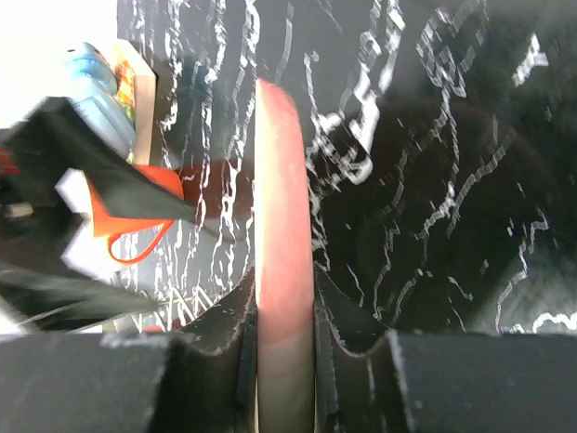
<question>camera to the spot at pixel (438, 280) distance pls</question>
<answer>184 mm</answer>
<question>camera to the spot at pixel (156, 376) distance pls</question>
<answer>32 mm</answer>
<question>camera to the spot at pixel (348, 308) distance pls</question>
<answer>91 mm</answer>
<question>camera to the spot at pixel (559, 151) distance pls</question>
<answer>137 mm</answer>
